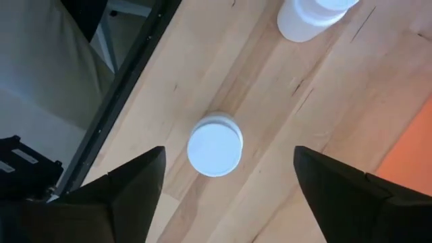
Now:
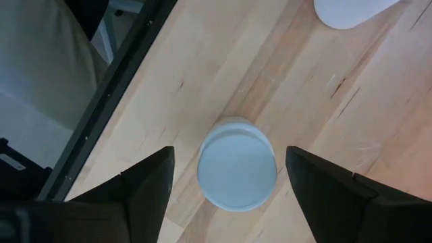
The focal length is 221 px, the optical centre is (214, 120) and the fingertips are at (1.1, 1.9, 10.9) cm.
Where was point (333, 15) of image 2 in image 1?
[292, 32]
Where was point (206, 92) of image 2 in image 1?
[195, 93]
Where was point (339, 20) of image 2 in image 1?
[296, 35]
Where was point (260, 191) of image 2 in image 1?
[231, 163]
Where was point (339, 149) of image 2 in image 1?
[300, 135]
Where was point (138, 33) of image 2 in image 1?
[140, 47]
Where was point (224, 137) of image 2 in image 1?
[206, 126]
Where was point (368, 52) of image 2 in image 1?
[320, 60]
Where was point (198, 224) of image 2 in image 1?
[191, 197]
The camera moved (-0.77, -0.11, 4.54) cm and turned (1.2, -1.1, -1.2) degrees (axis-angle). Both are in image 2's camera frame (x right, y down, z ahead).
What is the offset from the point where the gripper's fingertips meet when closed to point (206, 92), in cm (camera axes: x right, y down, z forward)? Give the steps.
Match in image 1: (195, 93)
Lens distortion: small
With the camera's turn undone = (195, 93) rotated by (-1.2, 1.1, 1.2) degrees = (200, 97)
Shift in x = 200 - 206 = -6 px, too small to triangulate
Depth ≈ 16.6 cm
Right of the camera = (x - centre x) · depth / focal length = (206 - 214) · 16.6 / 221 = -0.6 cm
Down from the camera = (y - centre y) · depth / focal length = (92 - 120) · 16.6 / 221 = -2.1 cm
From the fingertips = (right, down, depth) - fingertips = (-0.6, -2.1, 16.6) - (1.1, 1.9, 10.9) = (-1.7, -4.0, 5.7) cm
Between the fingers? no
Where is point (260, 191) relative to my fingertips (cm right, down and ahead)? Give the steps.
Match in image 1: (231, 163)
Lens distortion: small
With the camera's turn undone = (231, 163) rotated by (-1.2, 1.1, 1.2) degrees = (234, 168)
Shift in x = 234 - 260 = -26 px
Pixels from centre = 234 - 214 = 20 px
Depth = (focal length · move right - pixels from centre · move ahead) / shift = (221 · (-0.77) - 20 · 4.54) / (-26) = (-170.17 - 90.8) / (-26) = -260.97 / (-26) = 10.0 cm
Right of the camera = (x - centre x) · depth / focal length = (260 - 214) · 10.0 / 221 = 2.1 cm
Down from the camera = (y - centre y) · depth / focal length = (191 - 120) · 10.0 / 221 = 3.2 cm
From the fingertips = (right, down, depth) - fingertips = (2.1, 3.2, 10.0) - (1.1, 1.9, 10.9) = (1.0, 1.3, -0.9) cm
Between the fingers? yes
